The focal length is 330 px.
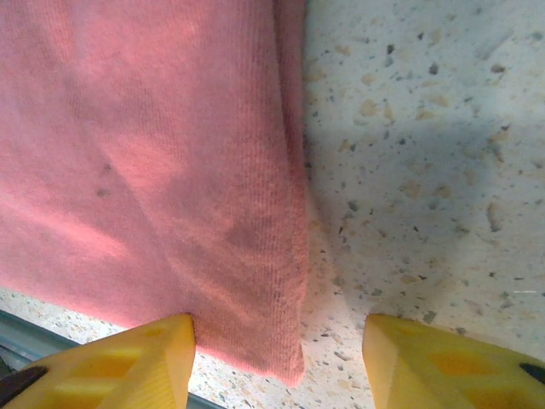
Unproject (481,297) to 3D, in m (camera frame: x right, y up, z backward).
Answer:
(0.046, -0.020, -0.072)

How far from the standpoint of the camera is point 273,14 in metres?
0.057

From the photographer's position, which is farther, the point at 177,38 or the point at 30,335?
the point at 30,335

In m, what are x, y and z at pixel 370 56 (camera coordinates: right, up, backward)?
(0.018, 0.028, -0.062)

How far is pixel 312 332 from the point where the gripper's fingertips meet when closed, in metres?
0.013

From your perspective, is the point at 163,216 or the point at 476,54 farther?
the point at 163,216

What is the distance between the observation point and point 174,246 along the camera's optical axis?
3.49 inches

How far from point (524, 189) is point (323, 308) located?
0.057 metres

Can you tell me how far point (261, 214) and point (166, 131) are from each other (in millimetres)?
28

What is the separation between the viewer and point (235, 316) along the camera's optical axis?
0.301ft

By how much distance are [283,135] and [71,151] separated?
0.062 meters

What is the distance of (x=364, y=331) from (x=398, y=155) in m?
0.052

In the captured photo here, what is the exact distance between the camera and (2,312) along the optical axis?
23.0 centimetres

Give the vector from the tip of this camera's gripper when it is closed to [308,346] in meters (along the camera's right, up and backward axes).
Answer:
(0.010, -0.009, -0.011)

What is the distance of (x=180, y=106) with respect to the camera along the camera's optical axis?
6.9cm

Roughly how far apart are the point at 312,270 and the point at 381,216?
2.6cm

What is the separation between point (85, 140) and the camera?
3.37 inches

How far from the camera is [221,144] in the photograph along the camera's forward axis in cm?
6.8

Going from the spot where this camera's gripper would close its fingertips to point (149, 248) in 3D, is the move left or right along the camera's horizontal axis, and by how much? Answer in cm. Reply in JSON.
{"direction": "left", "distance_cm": 3.8}

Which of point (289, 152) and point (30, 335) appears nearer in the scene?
point (289, 152)

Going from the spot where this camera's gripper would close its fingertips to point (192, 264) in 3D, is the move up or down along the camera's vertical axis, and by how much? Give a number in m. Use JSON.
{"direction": "up", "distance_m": 0.020}

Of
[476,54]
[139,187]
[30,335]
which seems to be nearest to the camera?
[476,54]

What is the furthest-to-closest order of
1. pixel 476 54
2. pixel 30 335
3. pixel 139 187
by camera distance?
pixel 30 335
pixel 139 187
pixel 476 54

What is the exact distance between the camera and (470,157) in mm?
62

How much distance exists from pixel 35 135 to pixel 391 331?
10.7 centimetres

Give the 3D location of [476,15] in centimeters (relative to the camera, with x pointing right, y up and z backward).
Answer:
(3.2, 3.1, -5.3)

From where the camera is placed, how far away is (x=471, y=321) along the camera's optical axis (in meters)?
0.076
